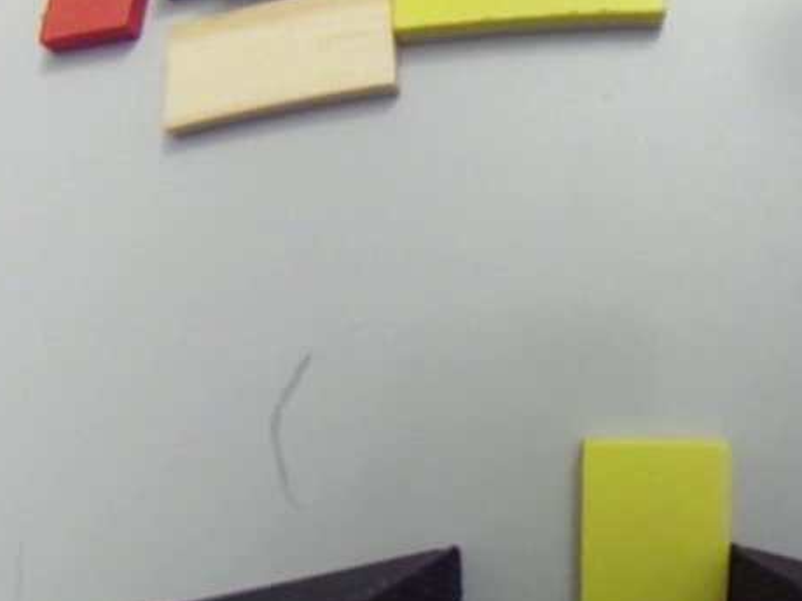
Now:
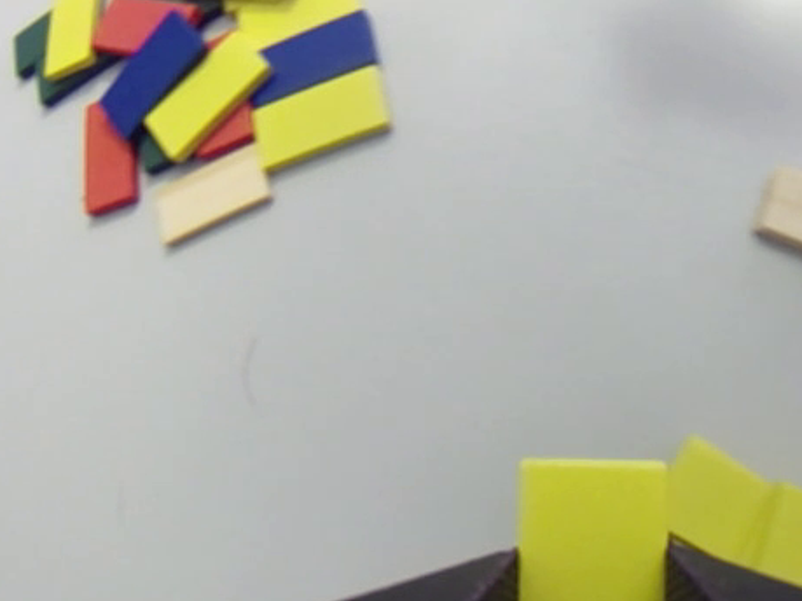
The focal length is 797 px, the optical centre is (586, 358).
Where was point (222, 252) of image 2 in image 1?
[275, 170]
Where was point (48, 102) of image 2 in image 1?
out of view
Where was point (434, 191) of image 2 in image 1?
[722, 165]
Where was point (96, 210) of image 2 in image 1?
[61, 42]
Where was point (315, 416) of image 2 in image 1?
[407, 534]
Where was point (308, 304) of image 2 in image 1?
[431, 318]
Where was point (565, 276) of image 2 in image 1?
out of view
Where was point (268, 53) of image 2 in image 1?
out of view
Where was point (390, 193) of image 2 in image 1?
[637, 144]
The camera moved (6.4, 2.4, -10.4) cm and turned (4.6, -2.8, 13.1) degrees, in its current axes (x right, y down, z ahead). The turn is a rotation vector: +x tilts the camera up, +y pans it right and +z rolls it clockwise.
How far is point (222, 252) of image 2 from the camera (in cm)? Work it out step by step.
Same point in image 1: (275, 170)
Lens distortion: too large to triangulate
Estimated depth ≈ 22.5 cm
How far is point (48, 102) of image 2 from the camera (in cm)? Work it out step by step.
Same point in image 1: out of view, so can't triangulate
Estimated depth ≈ 23.3 cm
